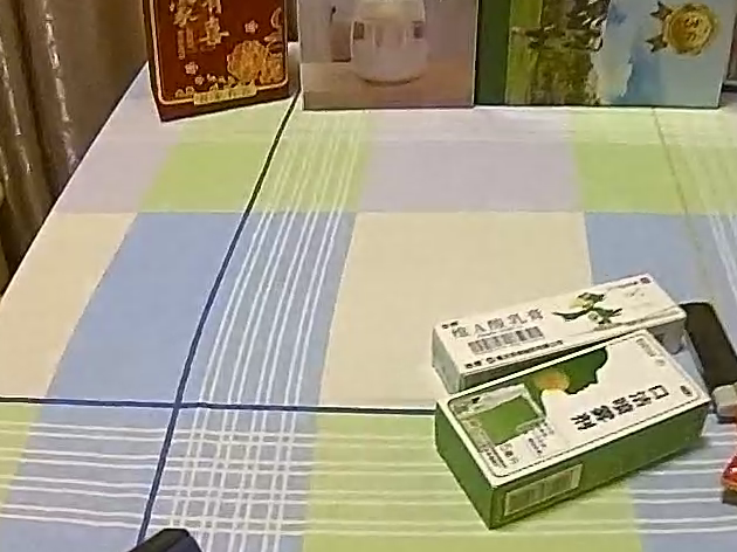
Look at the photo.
> Is the green-and-white medicine box at (557, 430) thinner than 0.03 m in width?
No.
> Does the green-and-white medicine box at (557, 430) need to be pushed right or left to be horizontally centred in the photo?
left
